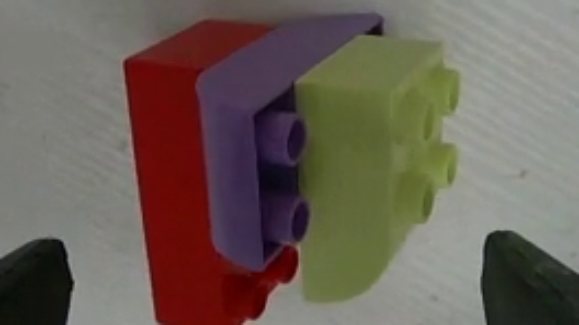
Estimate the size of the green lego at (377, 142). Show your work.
True span: about 4.8 cm
Opposite edges: (374, 35), (382, 270)
Apparent span = sqrt((382 - 374)^2 + (270 - 35)^2) = 235 px
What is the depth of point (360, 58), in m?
0.170
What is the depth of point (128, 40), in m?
0.200
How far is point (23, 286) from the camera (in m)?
0.125
